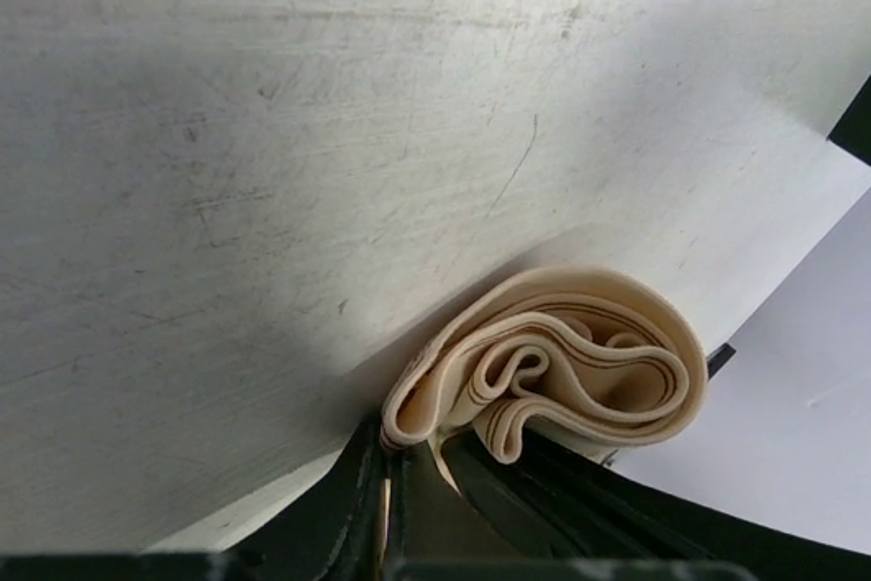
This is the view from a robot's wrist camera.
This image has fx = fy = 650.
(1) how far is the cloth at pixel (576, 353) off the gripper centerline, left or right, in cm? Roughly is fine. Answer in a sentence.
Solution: Measured left/right from the fingertips, the cloth sits 4 cm right.
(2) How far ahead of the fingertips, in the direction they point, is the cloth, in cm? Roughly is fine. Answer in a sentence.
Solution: Measured along the approach axis, the fingertips are short of the cloth by 1 cm.
